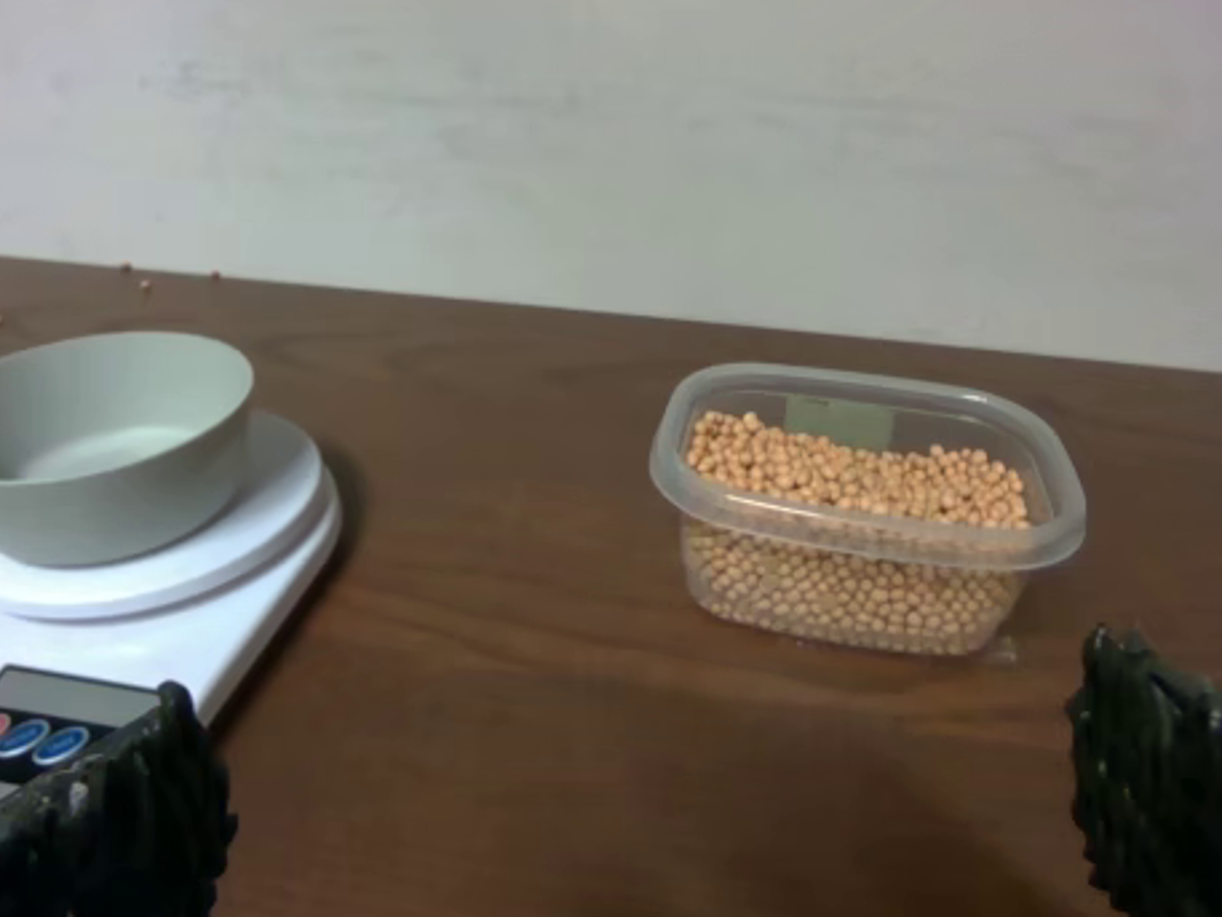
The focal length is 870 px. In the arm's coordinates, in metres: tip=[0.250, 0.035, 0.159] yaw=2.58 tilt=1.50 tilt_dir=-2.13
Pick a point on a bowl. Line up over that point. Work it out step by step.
Bowl: pixel (76, 445)
Where the gripper would land: below the image
Offset right in the image ≈ -0.230 m
Offset up in the image ≈ 0.257 m
Image right, in the arm's axes = (cos(yaw), sin(yaw)) = (cos(2.58), sin(2.58)) = (-0.846, 0.533)
Image up, in the arm's axes = (-sin(yaw), cos(yaw)) = (-0.533, -0.846)
Move = offset right · image right + offset up · image up = -0.230 · (-0.846, 0.533) + 0.257 · (-0.533, -0.846) = (0.058, -0.340) m
Target = tip + move = (0.250, 0.035) + (0.058, -0.340) = (0.308, -0.305) m
Distance to move = √(0.058² + (-0.340)²) = 0.345 m
Lined up to begin with (within 0.02 m)? 0.345 ≥ 0.02, so no
